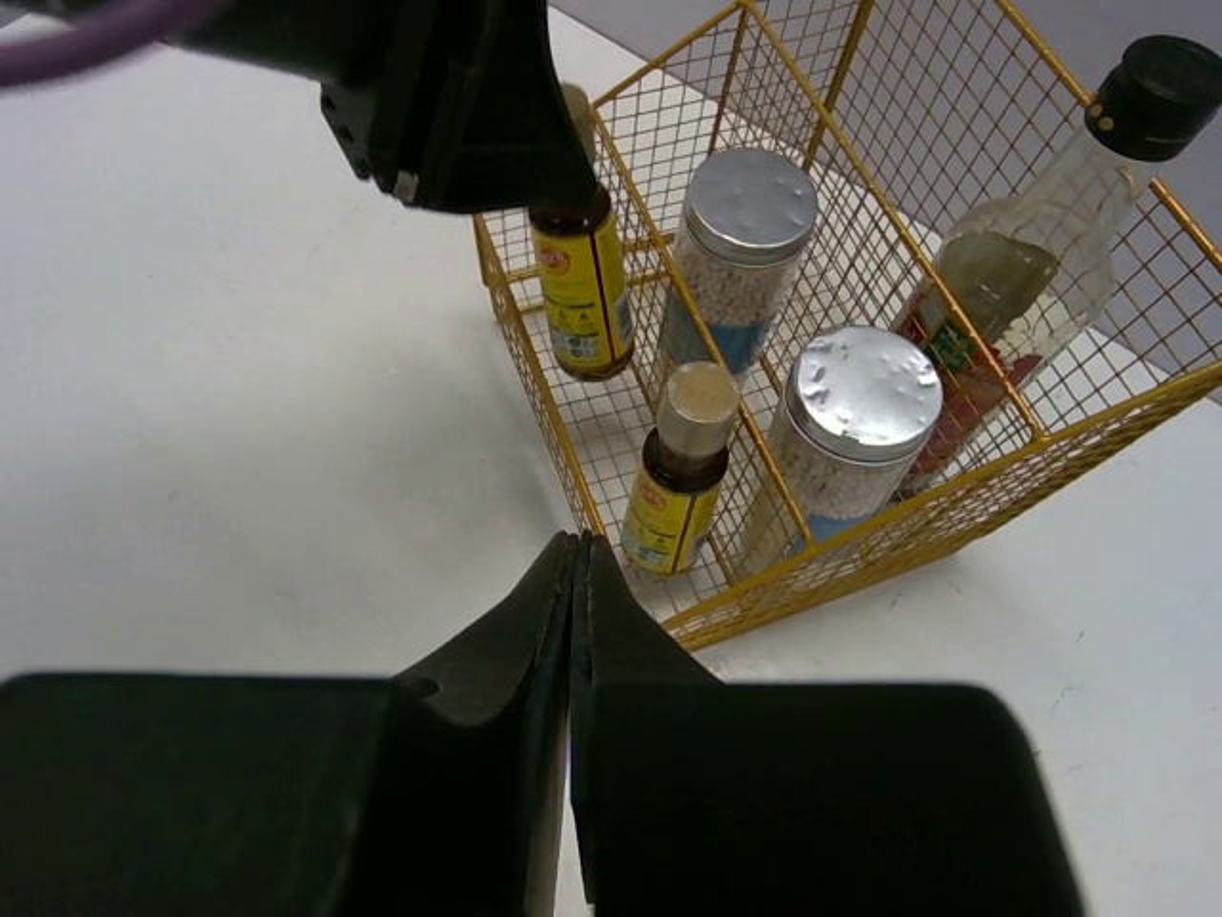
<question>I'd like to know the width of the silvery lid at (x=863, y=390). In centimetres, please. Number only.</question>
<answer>5.5</answer>
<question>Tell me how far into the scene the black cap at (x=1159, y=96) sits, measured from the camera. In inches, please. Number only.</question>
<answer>8.3</answer>
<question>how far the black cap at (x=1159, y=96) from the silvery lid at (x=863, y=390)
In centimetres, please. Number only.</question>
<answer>12.0</answer>
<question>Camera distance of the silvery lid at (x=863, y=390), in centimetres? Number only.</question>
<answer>28.0</answer>
